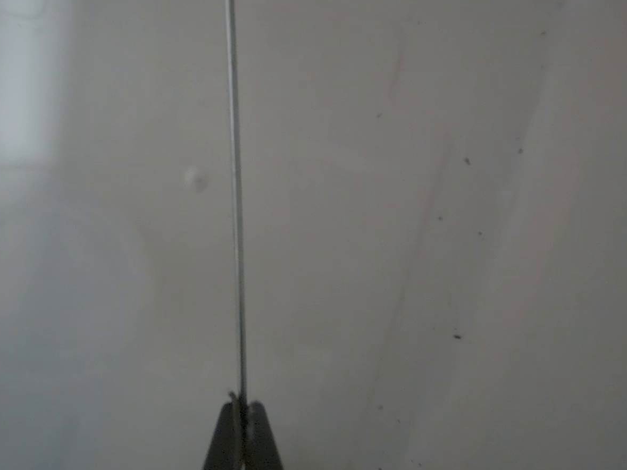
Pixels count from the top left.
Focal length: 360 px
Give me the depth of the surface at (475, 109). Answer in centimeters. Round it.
Somewhere near 11 cm.

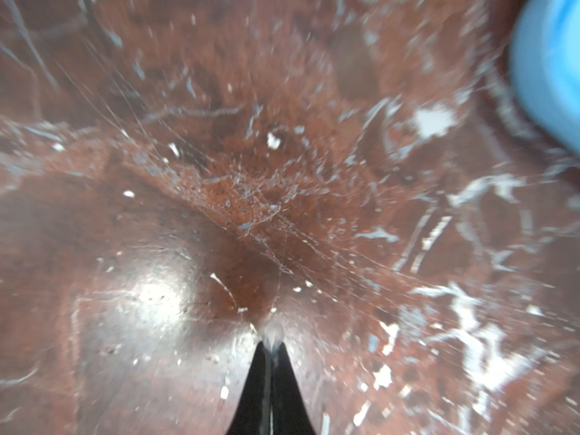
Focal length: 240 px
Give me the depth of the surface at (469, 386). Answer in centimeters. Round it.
Somewhere near 15 cm.

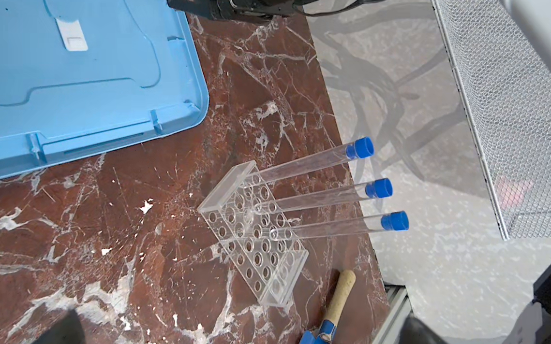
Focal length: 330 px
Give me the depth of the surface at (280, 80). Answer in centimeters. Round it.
Somewhere near 49 cm.

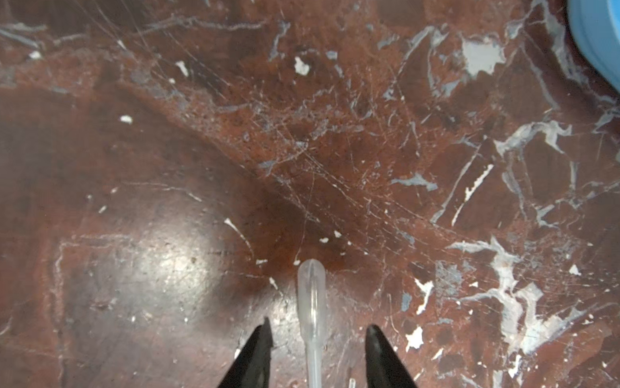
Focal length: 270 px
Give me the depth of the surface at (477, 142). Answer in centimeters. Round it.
Somewhere near 12 cm.

